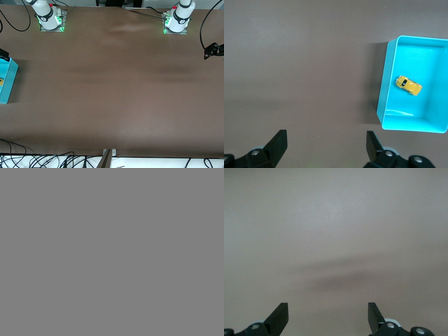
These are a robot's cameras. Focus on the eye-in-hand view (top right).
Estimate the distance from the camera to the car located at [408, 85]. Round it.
It's about 20 inches away.
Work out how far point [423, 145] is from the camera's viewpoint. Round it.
Roughly 24 inches from the viewpoint.
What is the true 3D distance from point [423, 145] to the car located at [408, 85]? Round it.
12 inches or so.
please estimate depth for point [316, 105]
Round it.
Roughly 22 inches from the viewpoint.
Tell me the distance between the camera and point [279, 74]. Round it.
I'd estimate 21 inches.
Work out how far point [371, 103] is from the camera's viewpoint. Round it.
Close to 22 inches.
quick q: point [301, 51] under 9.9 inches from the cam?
no
